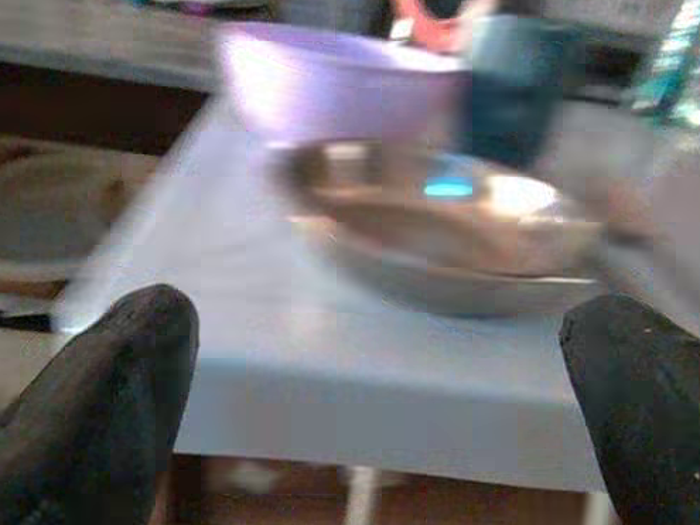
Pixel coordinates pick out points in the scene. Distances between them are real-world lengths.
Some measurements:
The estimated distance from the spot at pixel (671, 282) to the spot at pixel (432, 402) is 16.3 cm.
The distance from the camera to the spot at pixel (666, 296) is 25.3 cm.
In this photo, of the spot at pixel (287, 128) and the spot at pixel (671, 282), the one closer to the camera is the spot at pixel (671, 282).
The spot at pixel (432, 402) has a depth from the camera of 16.7 cm.
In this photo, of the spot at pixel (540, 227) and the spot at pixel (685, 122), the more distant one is the spot at pixel (685, 122).
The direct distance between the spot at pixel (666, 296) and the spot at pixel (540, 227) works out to 6.1 cm.
